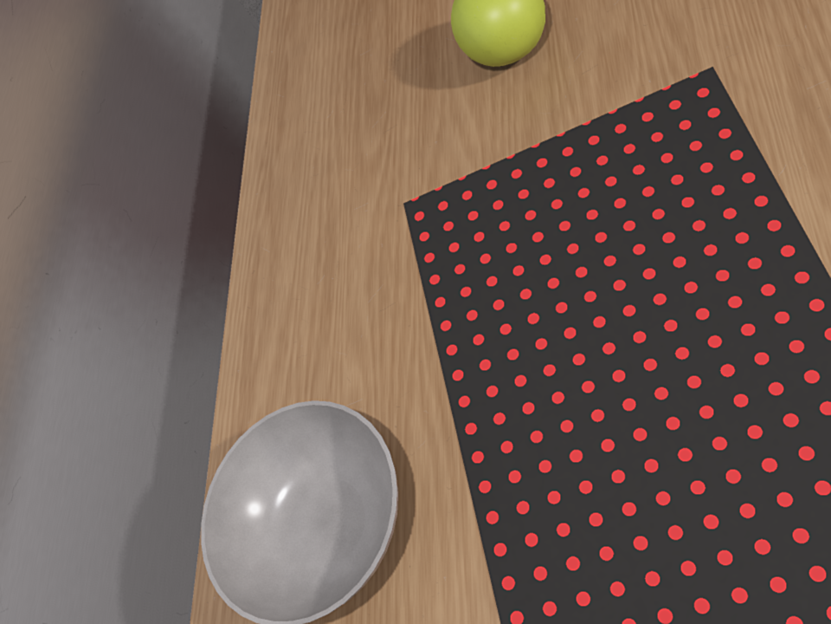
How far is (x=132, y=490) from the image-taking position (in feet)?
2.478

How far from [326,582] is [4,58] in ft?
1.703

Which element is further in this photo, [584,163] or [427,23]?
[427,23]

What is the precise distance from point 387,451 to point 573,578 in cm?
13.8

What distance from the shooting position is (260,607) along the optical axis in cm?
54.1

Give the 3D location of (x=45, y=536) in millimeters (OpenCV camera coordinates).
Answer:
(-292, 177, 657)

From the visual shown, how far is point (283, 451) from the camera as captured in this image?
603mm

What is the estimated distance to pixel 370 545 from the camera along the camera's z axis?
558 mm

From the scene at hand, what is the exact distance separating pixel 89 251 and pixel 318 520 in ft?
1.165

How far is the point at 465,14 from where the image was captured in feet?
2.173

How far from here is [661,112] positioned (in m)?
0.623

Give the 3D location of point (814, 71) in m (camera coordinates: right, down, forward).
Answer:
(0.281, -0.169, 0.586)

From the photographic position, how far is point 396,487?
52.5 cm

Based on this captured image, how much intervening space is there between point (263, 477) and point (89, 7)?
0.528m

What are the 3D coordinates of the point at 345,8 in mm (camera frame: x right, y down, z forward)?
(-70, -303, 832)

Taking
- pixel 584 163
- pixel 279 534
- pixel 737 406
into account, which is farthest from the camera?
pixel 584 163

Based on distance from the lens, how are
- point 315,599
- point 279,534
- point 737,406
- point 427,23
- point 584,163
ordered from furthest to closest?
point 427,23
point 584,163
point 279,534
point 315,599
point 737,406

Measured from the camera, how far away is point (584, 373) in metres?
0.556

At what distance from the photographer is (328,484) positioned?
59.5cm

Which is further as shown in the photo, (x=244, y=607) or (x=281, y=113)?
(x=281, y=113)

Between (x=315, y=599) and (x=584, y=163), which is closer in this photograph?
(x=315, y=599)

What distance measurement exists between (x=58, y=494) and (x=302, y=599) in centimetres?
25.3

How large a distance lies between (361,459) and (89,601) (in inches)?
11.23
